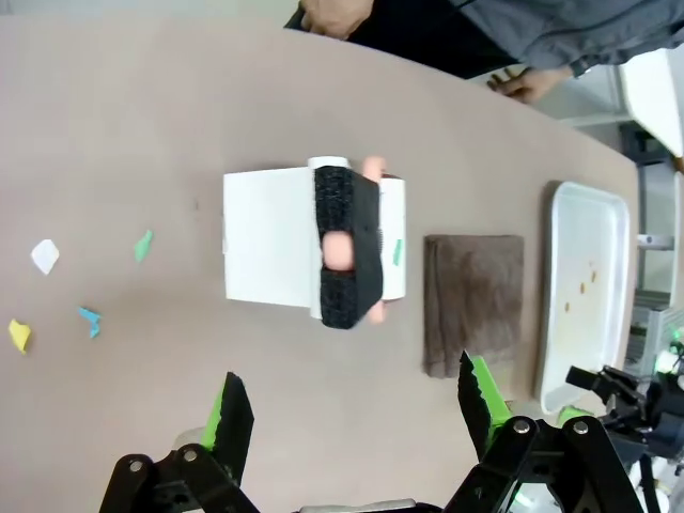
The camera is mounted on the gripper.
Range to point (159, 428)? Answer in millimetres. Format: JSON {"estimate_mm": 292}
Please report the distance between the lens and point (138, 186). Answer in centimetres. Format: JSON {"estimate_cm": 26.7}
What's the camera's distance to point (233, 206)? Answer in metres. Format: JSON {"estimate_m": 0.298}
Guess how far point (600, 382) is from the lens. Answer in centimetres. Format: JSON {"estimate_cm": 37.2}
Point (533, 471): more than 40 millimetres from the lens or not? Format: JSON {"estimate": true}
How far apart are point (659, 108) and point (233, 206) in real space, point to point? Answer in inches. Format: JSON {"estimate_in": 52.6}
